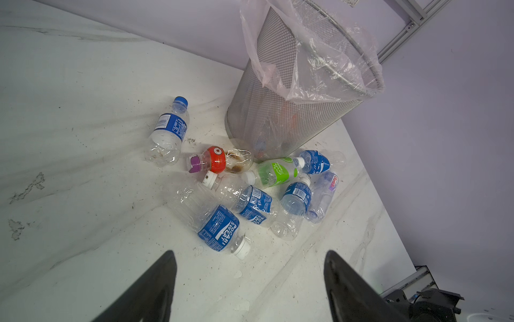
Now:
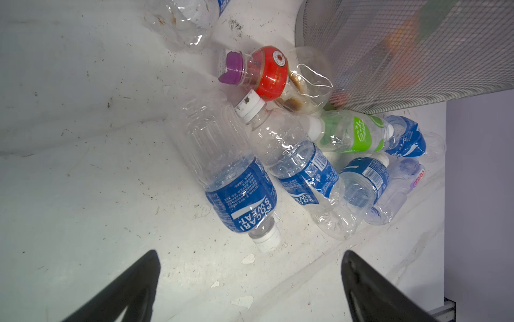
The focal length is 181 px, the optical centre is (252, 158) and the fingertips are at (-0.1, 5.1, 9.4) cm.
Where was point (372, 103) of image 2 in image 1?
[282, 149]
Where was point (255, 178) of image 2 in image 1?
[222, 213]
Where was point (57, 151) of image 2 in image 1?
[110, 241]
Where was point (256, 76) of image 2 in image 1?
[209, 163]
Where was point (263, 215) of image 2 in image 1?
[233, 232]
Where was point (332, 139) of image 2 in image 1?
[263, 179]
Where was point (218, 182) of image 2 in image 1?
[203, 222]
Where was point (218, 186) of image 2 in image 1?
[203, 225]
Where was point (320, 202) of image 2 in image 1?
[266, 217]
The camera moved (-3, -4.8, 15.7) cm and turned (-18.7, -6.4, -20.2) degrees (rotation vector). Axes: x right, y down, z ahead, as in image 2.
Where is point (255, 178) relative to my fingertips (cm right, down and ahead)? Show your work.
In image 1: (222, 213)
Lens distortion: small, but non-square pixels can throw off triangulation
Estimated depth ≈ 16.8 cm
Right of the camera = (x - centre x) * depth / focal length = (255 - 252) * 16.8 / 181 = 0.3 cm
Down from the camera = (y - centre y) * depth / focal length = (178 - 158) * 16.8 / 181 = 1.9 cm
From the fingertips = (right, down, depth) - fingertips = (0.3, 1.9, 16.8) - (-0.1, 5.1, 9.4) = (0.4, -3.2, 7.4) cm
Is that point where the fingertips would close? no
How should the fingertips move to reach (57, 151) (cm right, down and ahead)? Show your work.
In image 1: (110, 241)
Lens distortion: small
Corrected for the turn = (110, 241) rotated by (18.7, 6.4, 20.2) degrees = (138, 131)
Parallax in x = 138 - 57 = 81 px
Pixels from centre = 138 - 252 = -114 px
Depth = (focal length * move right - pixels from centre * move ahead) / parallax = (181 * (-3) - (-114) * 15.7) / 81 = (-543 - (-1789.8)) / 81 = 1246.8 / 81 = 15.4 cm
Right of the camera = (x - centre x) * depth / focal length = (57 - 252) * 15.4 / 181 = -16.6 cm
Down from the camera = (y - centre y) * depth / focal length = (151 - 158) * 15.4 / 181 = -0.6 cm
From the fingertips = (right, down, depth) - fingertips = (-16.6, -0.6, 15.4) - (-0.1, 5.1, 9.4) = (-16.5, -5.7, 6.0) cm
Is that point where the fingertips would close? no
